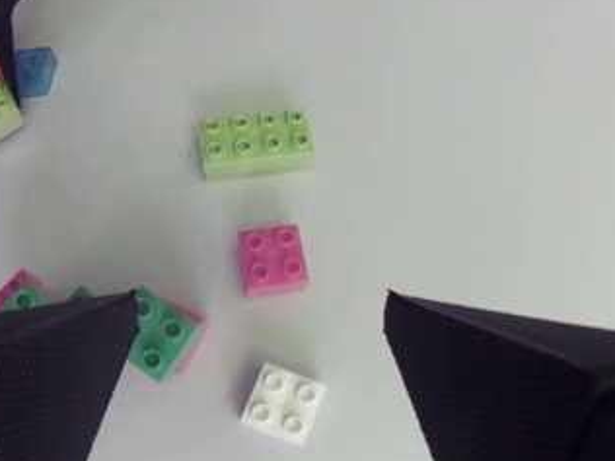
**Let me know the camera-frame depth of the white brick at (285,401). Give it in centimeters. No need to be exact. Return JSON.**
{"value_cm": 19}

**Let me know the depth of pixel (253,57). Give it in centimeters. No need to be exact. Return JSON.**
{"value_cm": 29}

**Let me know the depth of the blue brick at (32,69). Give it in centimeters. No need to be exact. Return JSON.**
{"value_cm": 24}

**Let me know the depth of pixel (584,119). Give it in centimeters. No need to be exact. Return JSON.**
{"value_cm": 31}

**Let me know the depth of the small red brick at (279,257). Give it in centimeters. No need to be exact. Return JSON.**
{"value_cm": 22}

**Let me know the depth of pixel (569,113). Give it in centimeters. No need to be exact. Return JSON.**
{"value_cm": 31}

